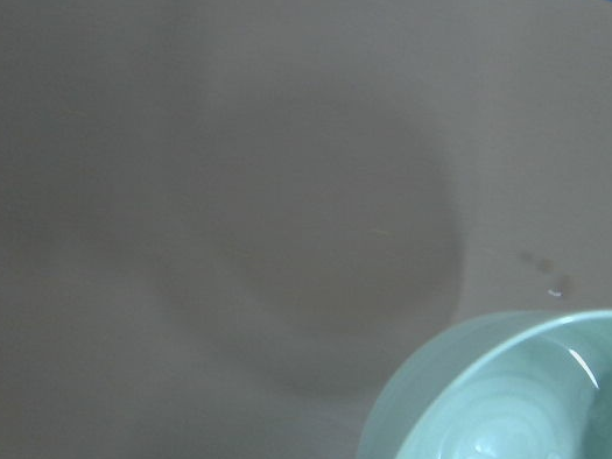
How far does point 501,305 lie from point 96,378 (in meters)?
0.177

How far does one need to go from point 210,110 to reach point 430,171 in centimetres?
9.3

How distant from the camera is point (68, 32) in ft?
0.595

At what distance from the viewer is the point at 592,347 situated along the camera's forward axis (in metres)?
0.188

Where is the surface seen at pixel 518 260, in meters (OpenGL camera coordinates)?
(0.097, -0.014, -0.244)

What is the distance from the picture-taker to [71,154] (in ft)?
0.628

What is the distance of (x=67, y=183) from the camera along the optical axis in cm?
19.4

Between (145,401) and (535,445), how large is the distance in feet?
0.487

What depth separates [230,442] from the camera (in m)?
0.232

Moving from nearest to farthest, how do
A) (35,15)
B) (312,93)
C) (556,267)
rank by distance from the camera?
1. (35,15)
2. (312,93)
3. (556,267)

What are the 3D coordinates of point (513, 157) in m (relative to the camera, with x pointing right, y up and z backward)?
(0.090, 0.031, -0.231)

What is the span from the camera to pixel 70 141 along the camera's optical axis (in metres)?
0.190

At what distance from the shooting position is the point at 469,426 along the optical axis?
18.8 cm

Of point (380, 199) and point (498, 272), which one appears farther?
point (498, 272)

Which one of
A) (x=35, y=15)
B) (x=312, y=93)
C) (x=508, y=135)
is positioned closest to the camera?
(x=35, y=15)

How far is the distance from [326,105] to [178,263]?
0.274ft

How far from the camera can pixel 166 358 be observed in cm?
21.7

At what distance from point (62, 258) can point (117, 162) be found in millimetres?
40

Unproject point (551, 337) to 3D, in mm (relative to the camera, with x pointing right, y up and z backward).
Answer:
(86, -38, -189)

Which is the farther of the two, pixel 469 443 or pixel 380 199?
pixel 380 199

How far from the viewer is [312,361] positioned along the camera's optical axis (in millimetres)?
233

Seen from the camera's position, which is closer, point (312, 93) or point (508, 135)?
point (312, 93)

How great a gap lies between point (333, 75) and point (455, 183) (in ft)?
0.229
